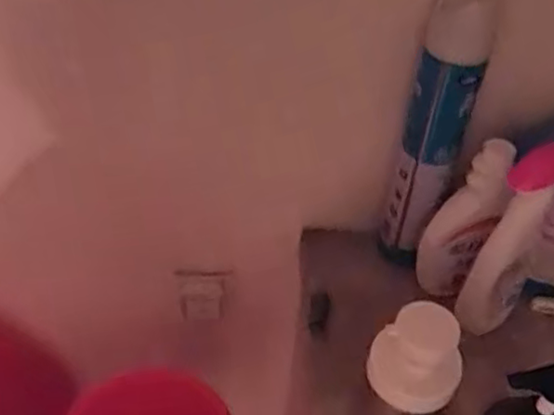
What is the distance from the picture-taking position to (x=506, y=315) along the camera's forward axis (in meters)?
0.773

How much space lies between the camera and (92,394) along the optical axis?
31.99 inches

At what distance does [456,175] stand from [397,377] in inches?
10.68

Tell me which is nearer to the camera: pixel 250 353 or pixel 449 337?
pixel 449 337

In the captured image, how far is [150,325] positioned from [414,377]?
54.8cm

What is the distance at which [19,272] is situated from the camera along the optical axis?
974 millimetres

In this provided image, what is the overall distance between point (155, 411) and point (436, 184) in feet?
1.474

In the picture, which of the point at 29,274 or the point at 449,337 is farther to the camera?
the point at 29,274

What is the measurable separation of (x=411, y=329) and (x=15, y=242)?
632 millimetres

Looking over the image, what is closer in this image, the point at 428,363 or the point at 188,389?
the point at 428,363

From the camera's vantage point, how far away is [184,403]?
83.7 cm

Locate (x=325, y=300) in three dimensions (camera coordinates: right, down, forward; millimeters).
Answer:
(58, 111, 783)

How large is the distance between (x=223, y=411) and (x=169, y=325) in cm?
19.9

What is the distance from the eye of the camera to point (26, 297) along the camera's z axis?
3.263 feet

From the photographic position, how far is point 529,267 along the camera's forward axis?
2.465ft

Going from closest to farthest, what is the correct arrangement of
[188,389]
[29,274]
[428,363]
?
[428,363], [188,389], [29,274]

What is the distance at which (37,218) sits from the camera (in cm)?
91.6

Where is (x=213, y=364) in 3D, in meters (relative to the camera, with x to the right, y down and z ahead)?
(-0.099, 0.245, 1.020)

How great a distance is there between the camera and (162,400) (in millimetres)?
832

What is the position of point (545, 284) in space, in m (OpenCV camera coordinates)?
(0.318, 0.092, 0.774)

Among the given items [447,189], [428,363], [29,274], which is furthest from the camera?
[29,274]

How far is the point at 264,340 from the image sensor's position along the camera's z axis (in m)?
1.007

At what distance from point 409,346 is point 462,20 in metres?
0.314
